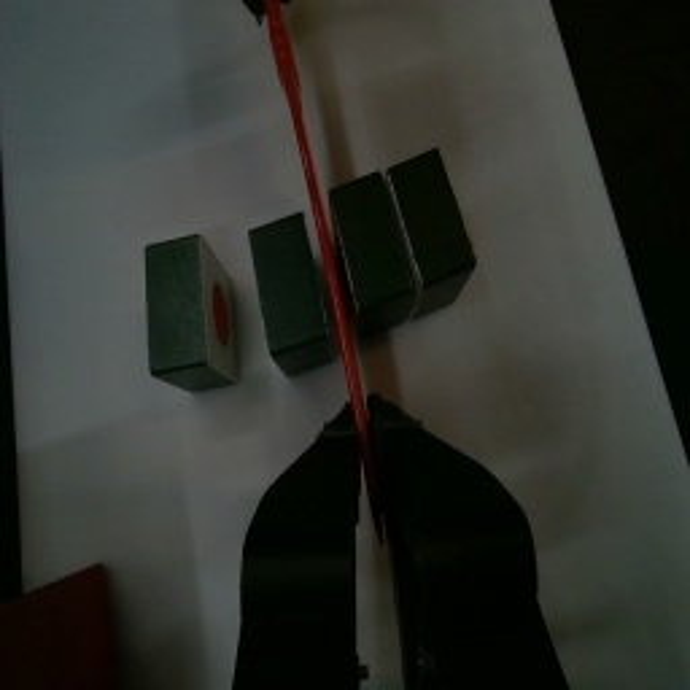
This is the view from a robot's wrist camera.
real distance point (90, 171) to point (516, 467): 20 cm
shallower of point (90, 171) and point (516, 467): point (516, 467)
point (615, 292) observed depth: 16 cm
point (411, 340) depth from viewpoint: 16 cm
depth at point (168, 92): 18 cm
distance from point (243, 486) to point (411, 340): 8 cm
